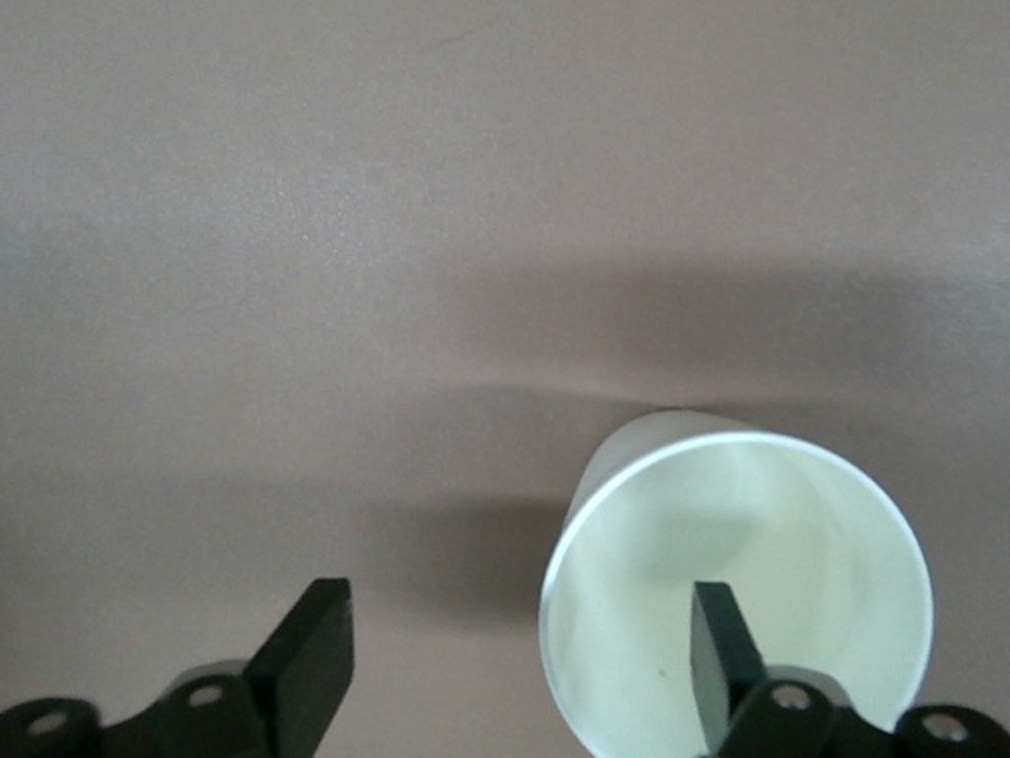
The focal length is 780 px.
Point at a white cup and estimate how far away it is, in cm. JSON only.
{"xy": [693, 497], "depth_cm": 21.8}
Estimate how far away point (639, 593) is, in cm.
21.5
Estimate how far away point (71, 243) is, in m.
0.223
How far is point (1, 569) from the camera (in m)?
0.232
